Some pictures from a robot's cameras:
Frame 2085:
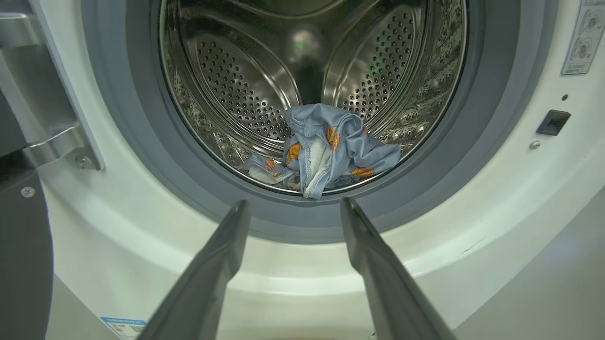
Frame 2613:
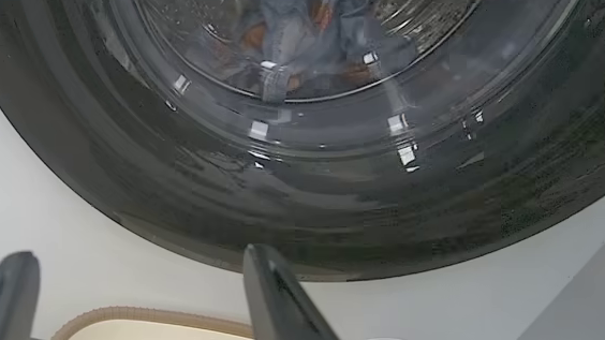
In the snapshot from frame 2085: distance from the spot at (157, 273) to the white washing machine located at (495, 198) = 36.2 cm
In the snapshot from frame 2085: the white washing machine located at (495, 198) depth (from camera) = 22.4 cm
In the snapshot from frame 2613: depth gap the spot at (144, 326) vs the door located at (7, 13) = 16.9 cm
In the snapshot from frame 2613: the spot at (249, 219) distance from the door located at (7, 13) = 22.1 cm
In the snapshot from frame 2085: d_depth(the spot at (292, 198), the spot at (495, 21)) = 12.7 cm
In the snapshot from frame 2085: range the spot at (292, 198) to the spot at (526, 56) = 24.4 cm
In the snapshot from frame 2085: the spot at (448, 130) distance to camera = 22.3 cm
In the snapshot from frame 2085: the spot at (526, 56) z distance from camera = 15.0 cm
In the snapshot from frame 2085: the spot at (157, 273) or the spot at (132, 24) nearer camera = The spot at (132, 24)
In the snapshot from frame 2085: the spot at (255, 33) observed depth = 42.0 cm
